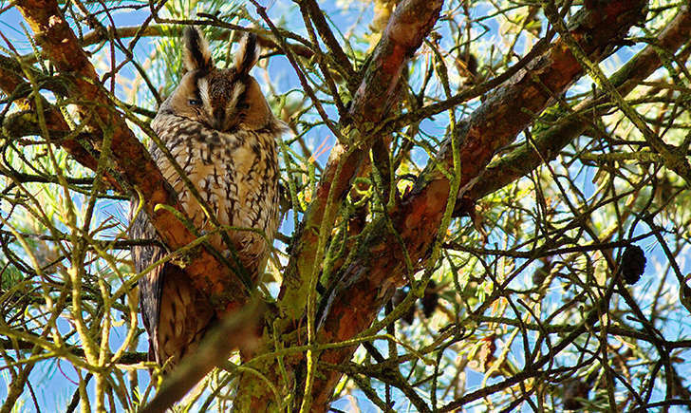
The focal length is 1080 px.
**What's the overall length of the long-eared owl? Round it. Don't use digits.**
Thirty-six centimetres

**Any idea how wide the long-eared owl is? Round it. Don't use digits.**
Twelve centimetres

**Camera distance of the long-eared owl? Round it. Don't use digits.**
One hundred twelve centimetres

